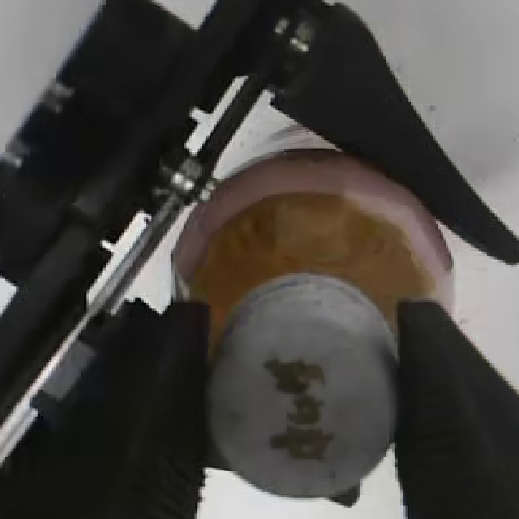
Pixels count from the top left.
Input: What's the fingertip-to-target distance if the target is the white-grey cap at 302,386?
Output: 0.5 inches
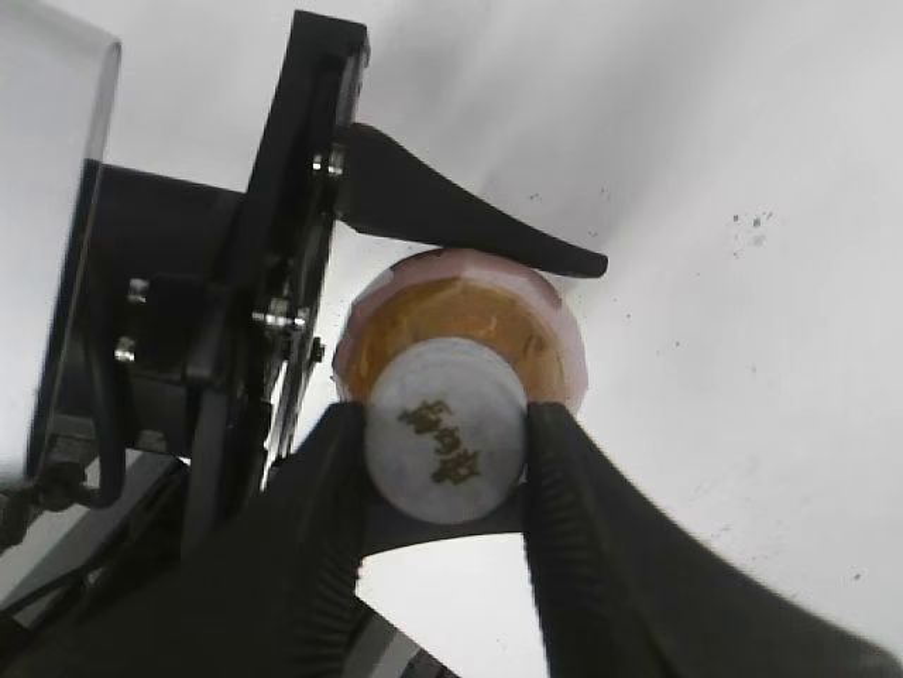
Input: What's the fingertip-to-target distance if the target is the cap at 445,437?
Output: 0.8 inches
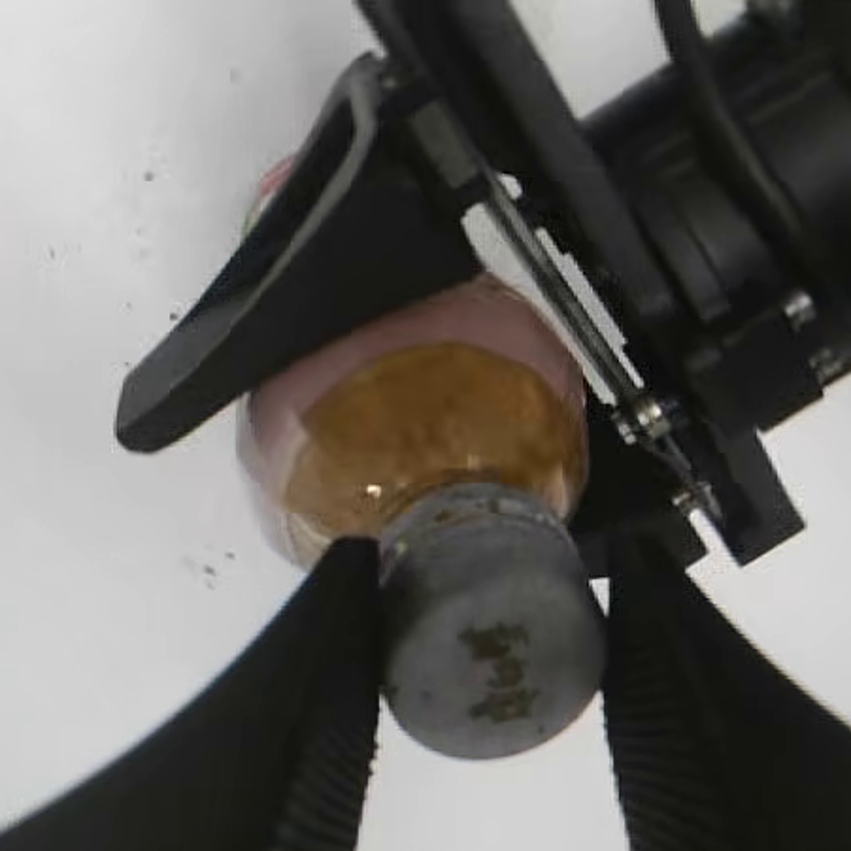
Input: What's the fingertip-to-target distance if the target is the grey-white cap at 487,648?
Output: 0.6 inches
